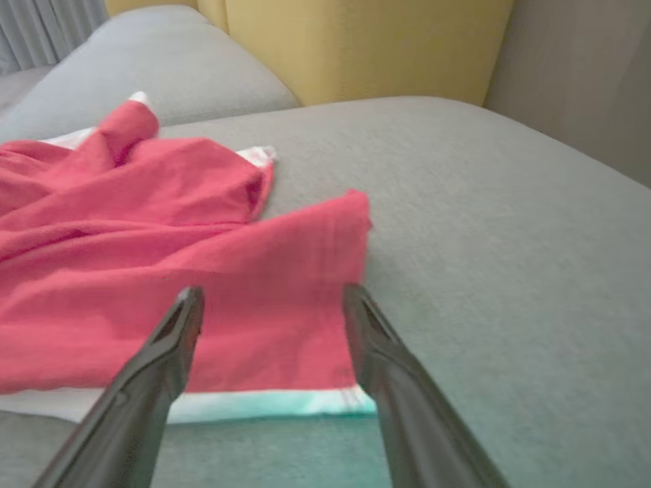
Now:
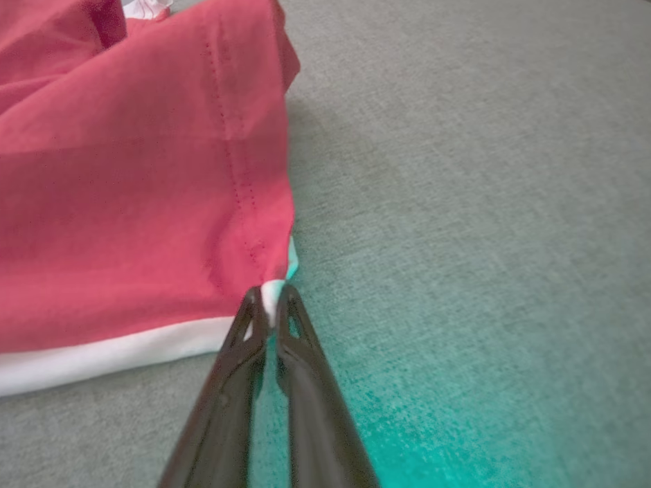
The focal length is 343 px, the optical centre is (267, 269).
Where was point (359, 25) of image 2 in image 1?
[412, 193]
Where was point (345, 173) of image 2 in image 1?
[400, 307]
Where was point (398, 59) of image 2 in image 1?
[441, 224]
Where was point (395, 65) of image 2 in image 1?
[439, 228]
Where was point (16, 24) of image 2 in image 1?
[198, 186]
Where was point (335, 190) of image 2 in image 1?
[392, 319]
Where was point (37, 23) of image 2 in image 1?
[213, 188]
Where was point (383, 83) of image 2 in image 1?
[429, 241]
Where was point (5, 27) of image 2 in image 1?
[190, 186]
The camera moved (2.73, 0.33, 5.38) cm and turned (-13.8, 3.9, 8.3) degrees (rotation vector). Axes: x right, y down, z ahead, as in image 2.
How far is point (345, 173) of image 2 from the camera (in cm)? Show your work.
Match in image 1: (400, 307)
Lens distortion: small
With the camera's turn undone = (400, 307) rotated by (13.8, -3.9, -8.3) degrees = (373, 207)
Shift in y = 207 - 173 = 34 px
Pixels from centre = 207 - 269 = -62 px
Depth = (focal length × move down - pixels from centre × move ahead) / shift = (343 × 0.33 - (-62) × 5.38) / 34 = (113.19 - (-333.56)) / 34 = 446.75 / 34 = 13.1 cm
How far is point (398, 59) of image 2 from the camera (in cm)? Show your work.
Match in image 1: (441, 224)
Lens distortion: small
With the camera's turn undone = (441, 224) rotated by (13.8, -3.9, -8.3) degrees = (409, 114)
Shift in y = 114 - 59 = 55 px
Pixels from centre = 114 - 269 = -155 px
Depth = (focal length × move down - pixels from centre × move ahead) / shift = (343 × 0.33 - (-155) × 5.38) / 55 = (113.19 - (-833.9)) / 55 = 947.09 / 55 = 17.2 cm
